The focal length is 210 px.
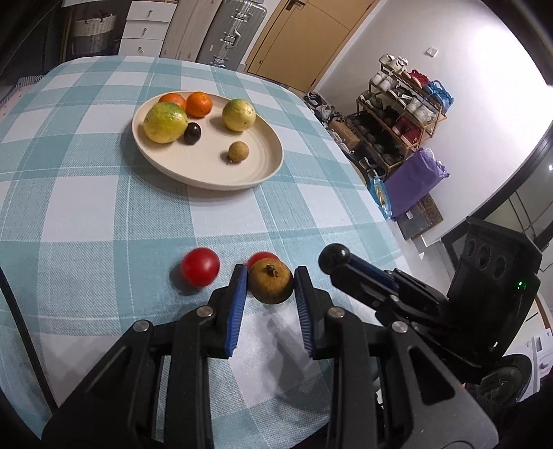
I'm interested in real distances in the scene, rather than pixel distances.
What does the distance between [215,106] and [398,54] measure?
2.378m

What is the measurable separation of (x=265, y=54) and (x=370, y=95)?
1.235 m

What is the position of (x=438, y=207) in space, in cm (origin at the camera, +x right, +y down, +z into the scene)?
(139.7, -7.2, 138.4)

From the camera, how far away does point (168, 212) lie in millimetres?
190

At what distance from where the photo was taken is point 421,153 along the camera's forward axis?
125.1 centimetres

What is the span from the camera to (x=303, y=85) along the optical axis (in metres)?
2.361

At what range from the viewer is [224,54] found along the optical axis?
51.47 inches

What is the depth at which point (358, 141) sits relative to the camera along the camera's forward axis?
164.4 centimetres

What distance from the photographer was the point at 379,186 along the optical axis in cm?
103.7

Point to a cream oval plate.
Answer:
[255, 174]

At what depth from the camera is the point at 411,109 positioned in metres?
1.228

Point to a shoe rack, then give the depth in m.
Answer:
(404,103), 1.263 m

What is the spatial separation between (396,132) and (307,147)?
4.890ft

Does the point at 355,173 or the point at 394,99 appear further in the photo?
the point at 394,99

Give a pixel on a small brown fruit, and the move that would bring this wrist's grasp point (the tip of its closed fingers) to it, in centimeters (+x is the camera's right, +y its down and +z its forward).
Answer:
(270, 282), offset (-0.1, 0.4, -0.9)

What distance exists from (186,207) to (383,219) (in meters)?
0.377

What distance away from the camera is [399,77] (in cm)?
129.7

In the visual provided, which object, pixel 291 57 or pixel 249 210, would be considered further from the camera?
pixel 291 57

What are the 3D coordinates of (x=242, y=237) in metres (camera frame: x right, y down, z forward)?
(-0.031, 0.022, 0.216)

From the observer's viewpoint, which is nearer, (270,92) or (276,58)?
(270,92)
